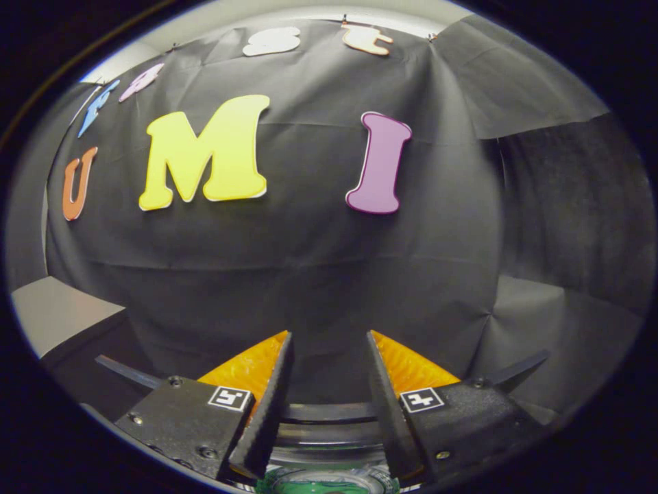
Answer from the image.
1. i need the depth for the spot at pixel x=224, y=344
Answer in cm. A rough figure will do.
Looks like 50 cm.
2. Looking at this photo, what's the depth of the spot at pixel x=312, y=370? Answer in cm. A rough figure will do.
Estimated at 54 cm.
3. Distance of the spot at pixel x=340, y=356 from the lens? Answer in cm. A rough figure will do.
54 cm from the camera.
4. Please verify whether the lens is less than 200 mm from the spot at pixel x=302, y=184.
No
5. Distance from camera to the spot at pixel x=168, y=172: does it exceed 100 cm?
No
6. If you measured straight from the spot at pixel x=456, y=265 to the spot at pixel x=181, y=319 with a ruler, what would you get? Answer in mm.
Close to 737 mm.
